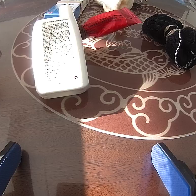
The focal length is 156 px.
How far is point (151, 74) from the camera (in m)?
0.164
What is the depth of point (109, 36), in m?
0.207
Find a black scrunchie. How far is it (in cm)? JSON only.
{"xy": [175, 40], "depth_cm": 15.5}
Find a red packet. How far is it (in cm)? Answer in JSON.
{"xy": [111, 22], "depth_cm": 16.4}
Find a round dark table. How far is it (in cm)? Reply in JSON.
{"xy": [89, 164], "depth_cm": 11.0}
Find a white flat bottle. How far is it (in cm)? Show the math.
Pixel: (60, 53)
Endpoints: (31, 55), (83, 47)
Size in pixels = sqrt((83 - 31)^2 + (55 - 47)^2) = 53 px
Physical size: about 5.0 cm
Distance = focal length * physical size / size in pixels = 156 * 5.0 / 53 = 14.7 cm
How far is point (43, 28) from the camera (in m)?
0.144
